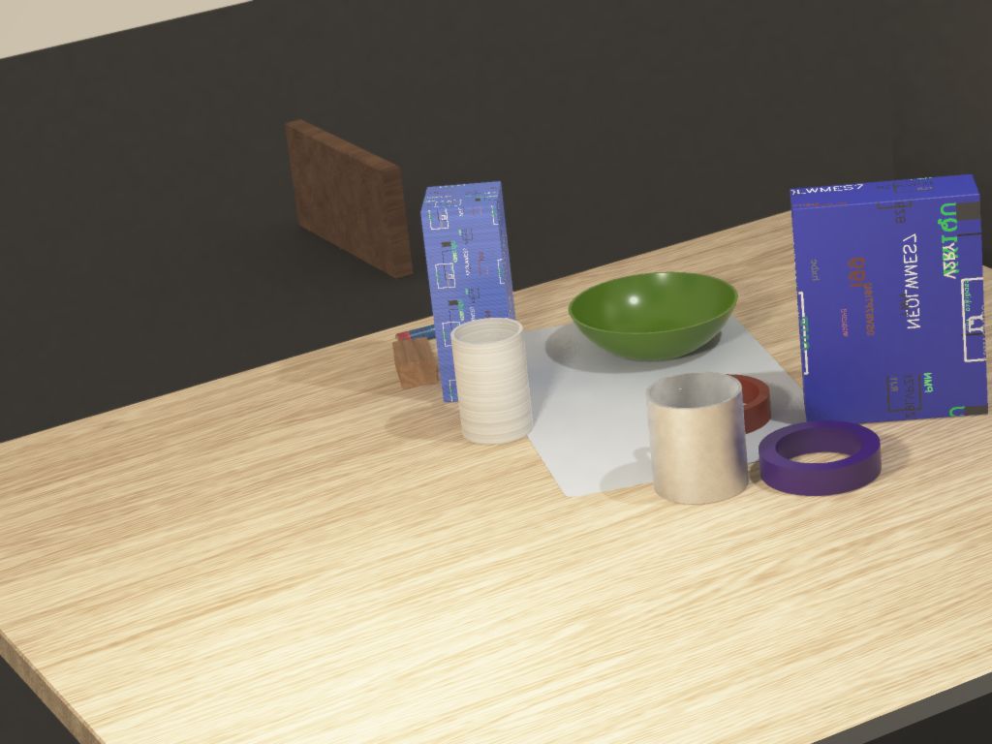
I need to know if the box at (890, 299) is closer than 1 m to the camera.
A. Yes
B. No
B.
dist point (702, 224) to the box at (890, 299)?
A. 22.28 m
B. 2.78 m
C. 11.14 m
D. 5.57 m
B.
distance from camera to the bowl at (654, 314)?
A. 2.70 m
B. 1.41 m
A.
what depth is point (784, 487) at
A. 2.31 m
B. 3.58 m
A.
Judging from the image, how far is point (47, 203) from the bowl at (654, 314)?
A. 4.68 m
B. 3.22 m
B.
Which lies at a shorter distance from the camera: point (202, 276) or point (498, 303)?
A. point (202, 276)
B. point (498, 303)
B.
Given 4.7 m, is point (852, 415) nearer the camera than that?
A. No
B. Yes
B.
